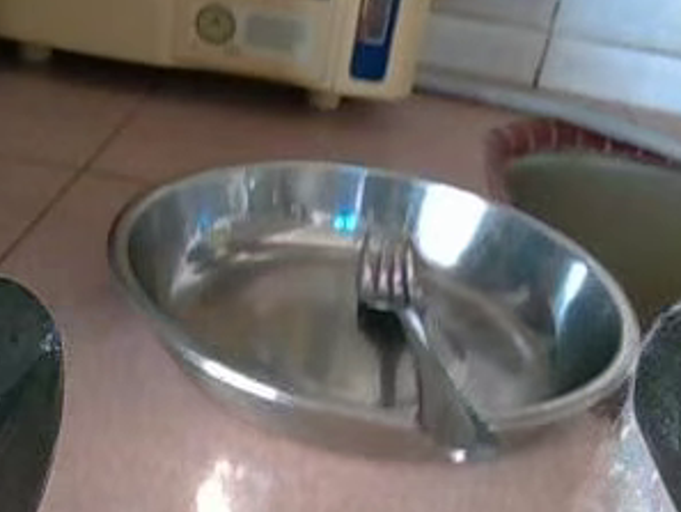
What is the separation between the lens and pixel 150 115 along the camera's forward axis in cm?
45.1

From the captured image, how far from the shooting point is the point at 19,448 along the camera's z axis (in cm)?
8.3

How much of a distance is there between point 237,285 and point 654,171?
1.079 ft

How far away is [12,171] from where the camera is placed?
371 mm

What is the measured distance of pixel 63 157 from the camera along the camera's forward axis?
391 millimetres

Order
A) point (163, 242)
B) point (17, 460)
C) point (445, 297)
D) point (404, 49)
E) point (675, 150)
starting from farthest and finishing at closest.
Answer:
point (675, 150)
point (404, 49)
point (445, 297)
point (163, 242)
point (17, 460)

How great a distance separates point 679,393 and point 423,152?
388 mm

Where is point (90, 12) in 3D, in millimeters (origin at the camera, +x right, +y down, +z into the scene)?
(-121, -117, 448)

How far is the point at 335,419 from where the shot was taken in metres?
0.233

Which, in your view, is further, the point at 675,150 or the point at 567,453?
the point at 675,150

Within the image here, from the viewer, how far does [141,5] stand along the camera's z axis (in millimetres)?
446

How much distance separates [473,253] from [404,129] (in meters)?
0.178

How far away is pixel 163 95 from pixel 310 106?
0.079 m

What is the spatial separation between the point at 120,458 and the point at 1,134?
21.3cm

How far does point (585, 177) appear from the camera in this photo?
55.3 cm

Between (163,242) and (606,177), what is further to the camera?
(606,177)

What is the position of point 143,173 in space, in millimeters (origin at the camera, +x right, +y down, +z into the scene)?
(-84, -35, 392)

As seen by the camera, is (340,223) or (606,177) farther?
(606,177)

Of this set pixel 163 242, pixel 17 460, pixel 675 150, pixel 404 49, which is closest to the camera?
pixel 17 460

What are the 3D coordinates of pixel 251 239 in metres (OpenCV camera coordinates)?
(-0.032, -0.006, 0.334)

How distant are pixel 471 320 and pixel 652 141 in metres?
0.281

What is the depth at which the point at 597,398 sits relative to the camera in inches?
9.65

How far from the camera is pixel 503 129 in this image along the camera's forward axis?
1.757 ft
